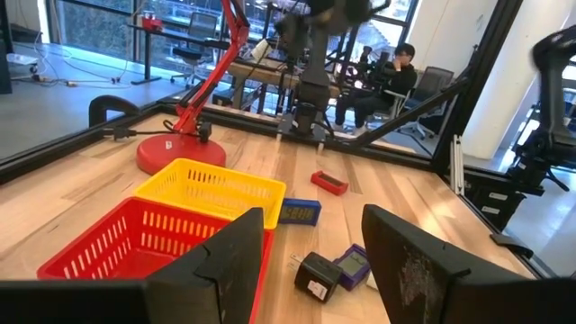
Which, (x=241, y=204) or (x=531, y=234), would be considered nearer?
(x=241, y=204)

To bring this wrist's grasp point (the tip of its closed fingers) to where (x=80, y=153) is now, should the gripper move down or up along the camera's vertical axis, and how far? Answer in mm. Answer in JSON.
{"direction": "up", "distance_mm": 38}

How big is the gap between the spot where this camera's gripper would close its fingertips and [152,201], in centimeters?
23.6

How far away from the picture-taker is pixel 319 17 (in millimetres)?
455

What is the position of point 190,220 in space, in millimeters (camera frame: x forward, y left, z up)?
(295, 101, -57)

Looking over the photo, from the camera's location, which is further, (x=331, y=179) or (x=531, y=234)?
(x=531, y=234)

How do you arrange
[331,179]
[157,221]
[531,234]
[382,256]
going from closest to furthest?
[382,256], [157,221], [331,179], [531,234]

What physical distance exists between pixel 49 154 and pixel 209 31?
4.54 m

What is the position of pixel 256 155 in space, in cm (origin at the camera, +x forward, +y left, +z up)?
(63.2, 7.3, 2.1)

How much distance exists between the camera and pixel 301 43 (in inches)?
19.11

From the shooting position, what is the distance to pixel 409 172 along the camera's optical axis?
28.86 inches

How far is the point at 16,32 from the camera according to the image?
4.32m

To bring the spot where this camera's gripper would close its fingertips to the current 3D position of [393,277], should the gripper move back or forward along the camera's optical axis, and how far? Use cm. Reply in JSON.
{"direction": "back", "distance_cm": 2.8}

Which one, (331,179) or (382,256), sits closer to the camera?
(382,256)

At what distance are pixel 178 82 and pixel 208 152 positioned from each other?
496.4 centimetres

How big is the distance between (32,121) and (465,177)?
3509 millimetres

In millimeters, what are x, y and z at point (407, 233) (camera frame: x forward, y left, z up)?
(79, -32, -19)

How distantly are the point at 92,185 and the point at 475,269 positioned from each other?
0.47 meters

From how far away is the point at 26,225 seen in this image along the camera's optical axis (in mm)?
313

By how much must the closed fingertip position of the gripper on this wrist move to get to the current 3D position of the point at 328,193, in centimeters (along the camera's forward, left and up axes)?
(42.4, -6.1, -3.4)

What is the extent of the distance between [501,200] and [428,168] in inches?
8.61

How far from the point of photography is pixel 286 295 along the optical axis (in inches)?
11.82

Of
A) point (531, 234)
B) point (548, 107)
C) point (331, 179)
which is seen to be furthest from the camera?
point (531, 234)

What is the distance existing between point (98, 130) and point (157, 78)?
194.09 inches

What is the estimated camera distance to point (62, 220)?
331 mm

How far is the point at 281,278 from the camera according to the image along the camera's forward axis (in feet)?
1.05

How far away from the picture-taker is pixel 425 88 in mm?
4613
